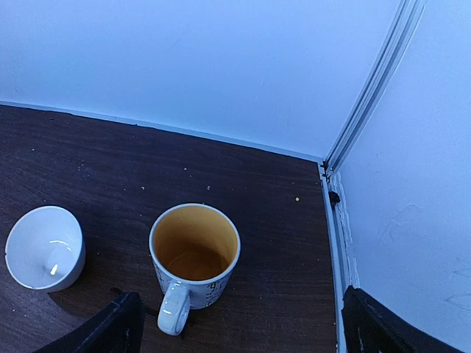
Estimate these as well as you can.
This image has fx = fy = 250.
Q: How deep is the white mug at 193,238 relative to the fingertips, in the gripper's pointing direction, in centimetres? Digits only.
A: 17.4
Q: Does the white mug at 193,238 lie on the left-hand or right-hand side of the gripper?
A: left
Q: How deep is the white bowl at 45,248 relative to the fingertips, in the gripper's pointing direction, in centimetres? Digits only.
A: 14.0
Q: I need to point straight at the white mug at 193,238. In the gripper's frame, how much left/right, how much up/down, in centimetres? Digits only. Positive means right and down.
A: -5.7, 10.1
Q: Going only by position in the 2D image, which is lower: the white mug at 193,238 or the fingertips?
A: the fingertips
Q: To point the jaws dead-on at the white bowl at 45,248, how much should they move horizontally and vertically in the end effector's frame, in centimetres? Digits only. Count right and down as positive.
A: -27.6, 11.5
